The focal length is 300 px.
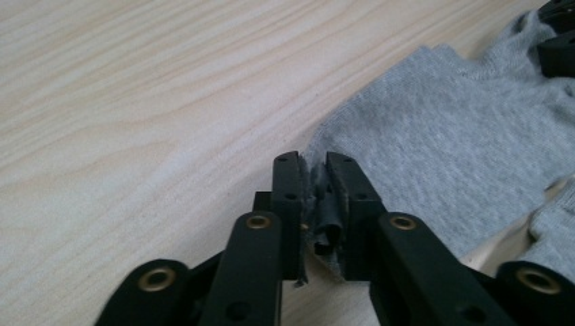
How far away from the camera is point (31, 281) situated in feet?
0.33

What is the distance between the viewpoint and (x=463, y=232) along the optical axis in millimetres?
97

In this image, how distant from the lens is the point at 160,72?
139 mm

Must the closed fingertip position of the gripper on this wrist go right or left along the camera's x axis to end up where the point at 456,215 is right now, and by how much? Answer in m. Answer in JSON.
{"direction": "right", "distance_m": 0.047}

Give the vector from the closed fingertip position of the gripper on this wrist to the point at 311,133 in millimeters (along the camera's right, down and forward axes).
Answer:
(0, -15, 16)

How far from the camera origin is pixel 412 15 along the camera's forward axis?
6.43 inches

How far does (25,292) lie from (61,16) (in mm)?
131

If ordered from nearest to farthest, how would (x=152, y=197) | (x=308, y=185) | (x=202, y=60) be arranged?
(x=308, y=185) < (x=152, y=197) < (x=202, y=60)

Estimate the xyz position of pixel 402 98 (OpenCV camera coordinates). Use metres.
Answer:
(0.047, -0.027, 0.122)

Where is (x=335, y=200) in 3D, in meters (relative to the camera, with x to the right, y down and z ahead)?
(0.014, 0.011, 0.085)

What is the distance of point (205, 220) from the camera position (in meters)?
0.11

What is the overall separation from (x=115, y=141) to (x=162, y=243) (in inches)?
1.93

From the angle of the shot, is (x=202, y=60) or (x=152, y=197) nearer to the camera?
(x=152, y=197)

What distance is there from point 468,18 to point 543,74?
5.1 cm

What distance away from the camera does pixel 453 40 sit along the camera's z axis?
15.8 centimetres

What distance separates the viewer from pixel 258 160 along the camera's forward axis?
0.12 meters

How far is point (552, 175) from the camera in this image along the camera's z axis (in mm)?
108

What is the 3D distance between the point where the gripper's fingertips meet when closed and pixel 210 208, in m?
0.04

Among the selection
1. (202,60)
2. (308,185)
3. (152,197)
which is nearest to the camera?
(308,185)

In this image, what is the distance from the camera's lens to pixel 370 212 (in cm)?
7.4

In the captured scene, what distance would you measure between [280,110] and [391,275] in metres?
0.09

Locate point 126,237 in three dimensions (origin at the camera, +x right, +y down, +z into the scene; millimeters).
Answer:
(-60, 27, 108)

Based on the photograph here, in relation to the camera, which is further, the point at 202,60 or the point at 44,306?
the point at 202,60

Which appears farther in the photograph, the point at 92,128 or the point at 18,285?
the point at 92,128

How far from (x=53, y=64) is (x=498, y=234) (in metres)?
0.20

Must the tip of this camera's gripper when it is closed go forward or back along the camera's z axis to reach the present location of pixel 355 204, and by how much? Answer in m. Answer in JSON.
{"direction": "back", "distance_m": 0.038}

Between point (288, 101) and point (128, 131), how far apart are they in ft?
0.23
